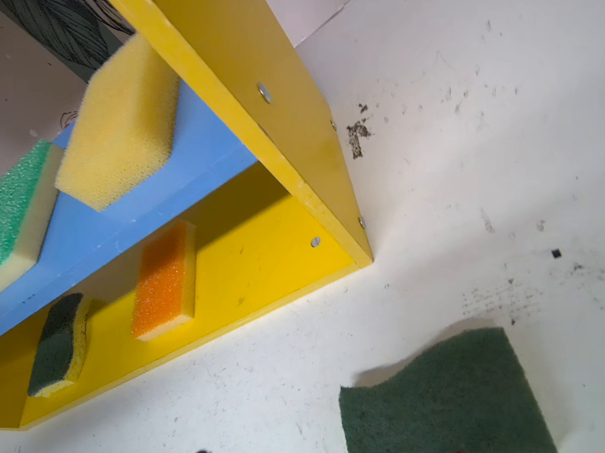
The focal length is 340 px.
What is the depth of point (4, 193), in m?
0.275
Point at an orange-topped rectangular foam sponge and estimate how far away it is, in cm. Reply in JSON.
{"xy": [168, 261], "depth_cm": 36.2}
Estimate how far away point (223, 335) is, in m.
0.327
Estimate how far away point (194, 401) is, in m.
0.314
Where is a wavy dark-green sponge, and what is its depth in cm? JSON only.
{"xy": [460, 400], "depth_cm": 18.7}
